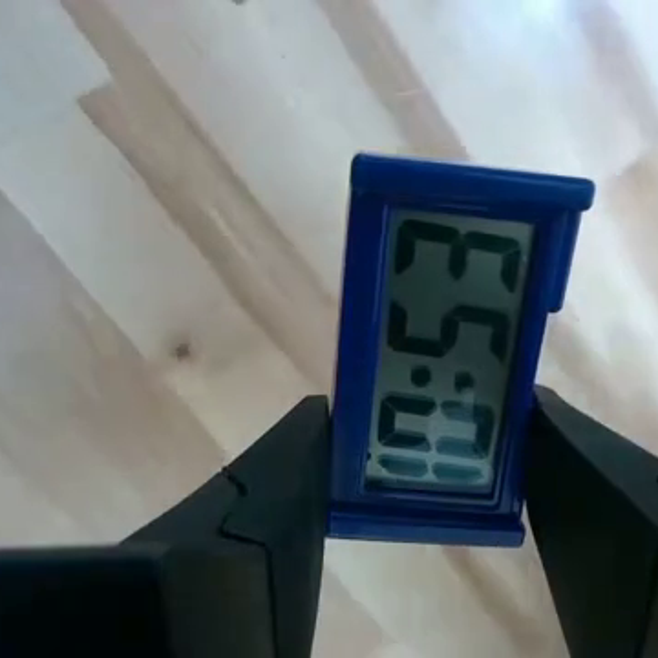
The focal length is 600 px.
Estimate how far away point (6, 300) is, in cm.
15.9
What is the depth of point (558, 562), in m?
0.09
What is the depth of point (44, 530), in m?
0.16
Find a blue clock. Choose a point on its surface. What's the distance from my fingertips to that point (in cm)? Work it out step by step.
Where the fingertips would meet: pixel (436, 427), depth ≈ 10.9 cm
Blue clock: pixel (461, 231), depth ≈ 8.9 cm
Ahead = object depth − fingertip depth = 8.9 − 10.9 = -2.0 cm
Right of the fingertips ≈ 0.2 cm
Down from the fingertips ≈ -3.3 cm
Distance = √(ahead² + right² + down²) = √((-2.0)² + 0.2² + (-3.3)²) = 3.9 cm
